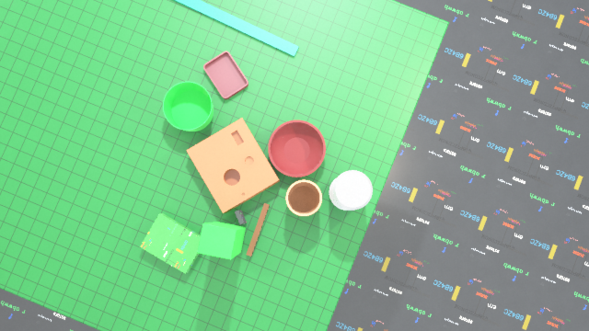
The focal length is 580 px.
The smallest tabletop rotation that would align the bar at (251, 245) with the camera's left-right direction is 71°.
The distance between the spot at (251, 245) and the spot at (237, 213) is 7.6cm.
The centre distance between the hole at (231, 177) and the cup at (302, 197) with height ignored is 13.5cm.
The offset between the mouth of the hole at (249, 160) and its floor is 0.5cm.
